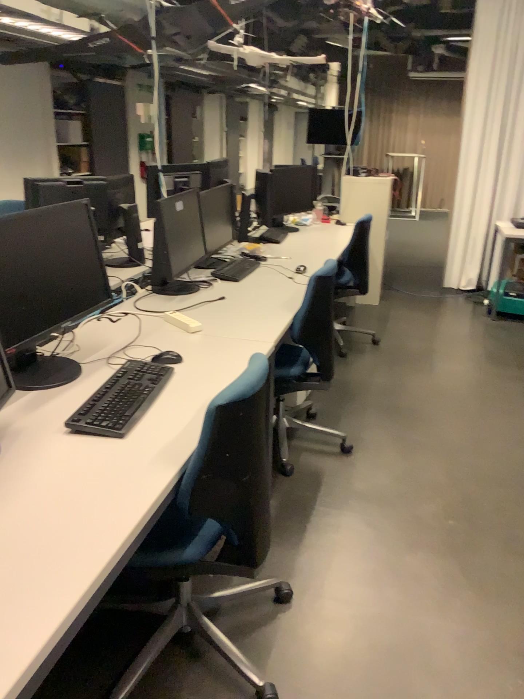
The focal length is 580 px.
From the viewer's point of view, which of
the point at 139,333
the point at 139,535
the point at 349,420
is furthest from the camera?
the point at 349,420

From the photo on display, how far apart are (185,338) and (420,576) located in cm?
122

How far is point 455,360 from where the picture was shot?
158 inches

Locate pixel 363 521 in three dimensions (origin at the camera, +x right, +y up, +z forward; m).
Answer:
(0.42, -0.73, 2.35)

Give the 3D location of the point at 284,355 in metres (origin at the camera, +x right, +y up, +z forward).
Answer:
(0.10, -0.06, 2.61)

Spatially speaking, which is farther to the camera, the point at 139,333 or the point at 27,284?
the point at 139,333

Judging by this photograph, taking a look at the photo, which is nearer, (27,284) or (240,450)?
(240,450)

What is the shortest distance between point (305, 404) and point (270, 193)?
194 centimetres

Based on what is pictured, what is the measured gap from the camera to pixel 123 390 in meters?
1.73

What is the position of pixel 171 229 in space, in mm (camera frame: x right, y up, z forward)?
(-450, 569, 2926)

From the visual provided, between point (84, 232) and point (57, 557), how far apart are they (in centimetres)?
114

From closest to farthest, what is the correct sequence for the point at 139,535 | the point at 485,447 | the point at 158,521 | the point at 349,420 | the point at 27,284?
the point at 139,535, the point at 158,521, the point at 27,284, the point at 485,447, the point at 349,420

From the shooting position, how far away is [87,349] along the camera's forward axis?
2.08 meters

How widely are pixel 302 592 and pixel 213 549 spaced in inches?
21.5

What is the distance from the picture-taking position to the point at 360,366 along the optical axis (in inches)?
154

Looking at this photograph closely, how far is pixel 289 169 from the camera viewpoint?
15.3 ft

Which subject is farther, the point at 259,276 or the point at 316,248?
the point at 316,248

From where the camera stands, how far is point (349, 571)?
81.7 inches

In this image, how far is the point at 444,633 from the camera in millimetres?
1828

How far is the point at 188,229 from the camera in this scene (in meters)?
3.00

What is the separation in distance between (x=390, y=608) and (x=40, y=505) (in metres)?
1.25

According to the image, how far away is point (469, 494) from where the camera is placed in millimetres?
2541

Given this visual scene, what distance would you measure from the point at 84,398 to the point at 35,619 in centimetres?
83
